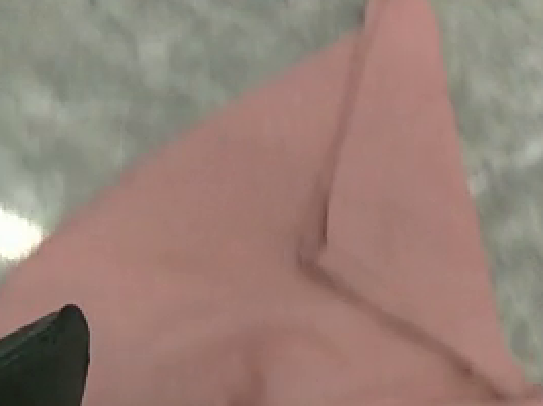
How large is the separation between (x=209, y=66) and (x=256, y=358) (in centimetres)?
13.5

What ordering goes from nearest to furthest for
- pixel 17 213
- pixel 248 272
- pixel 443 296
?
pixel 17 213 → pixel 248 272 → pixel 443 296

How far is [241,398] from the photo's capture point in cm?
35.9

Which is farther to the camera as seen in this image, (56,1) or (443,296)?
(443,296)

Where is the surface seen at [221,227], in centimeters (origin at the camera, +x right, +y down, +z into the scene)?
(-2.2, 1.1, 36.6)

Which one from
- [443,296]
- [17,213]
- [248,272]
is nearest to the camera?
[17,213]

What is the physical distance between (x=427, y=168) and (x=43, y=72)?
7.24 inches

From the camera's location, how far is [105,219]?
1.159 feet

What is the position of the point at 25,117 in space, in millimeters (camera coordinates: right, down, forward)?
(-103, -36, 350)

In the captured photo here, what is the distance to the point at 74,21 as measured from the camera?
36.0cm

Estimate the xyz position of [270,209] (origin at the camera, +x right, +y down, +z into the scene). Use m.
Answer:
(0.000, 0.003, 0.373)

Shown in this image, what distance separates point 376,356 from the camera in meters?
0.38

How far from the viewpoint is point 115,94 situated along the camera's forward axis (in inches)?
14.21

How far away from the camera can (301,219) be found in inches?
14.81

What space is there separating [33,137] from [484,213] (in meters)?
0.22

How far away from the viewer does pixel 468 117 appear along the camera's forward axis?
40.6cm

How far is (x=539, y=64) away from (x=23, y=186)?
0.27 metres

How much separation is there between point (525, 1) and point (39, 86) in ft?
0.83

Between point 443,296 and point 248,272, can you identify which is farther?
point 443,296

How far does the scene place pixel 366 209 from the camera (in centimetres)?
38.5

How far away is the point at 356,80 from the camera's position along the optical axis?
0.39 m

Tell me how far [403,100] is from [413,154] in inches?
1.06
